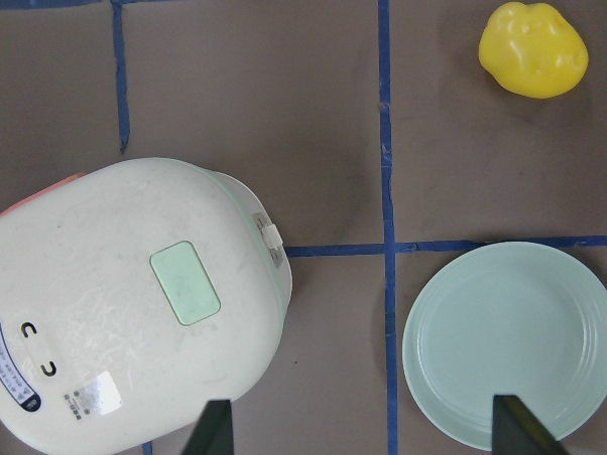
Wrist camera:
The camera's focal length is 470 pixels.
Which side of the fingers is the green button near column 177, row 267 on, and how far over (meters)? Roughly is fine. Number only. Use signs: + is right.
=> -0.10
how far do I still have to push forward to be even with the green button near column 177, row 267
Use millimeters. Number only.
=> 106
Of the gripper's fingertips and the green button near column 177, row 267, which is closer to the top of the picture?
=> the green button near column 177, row 267
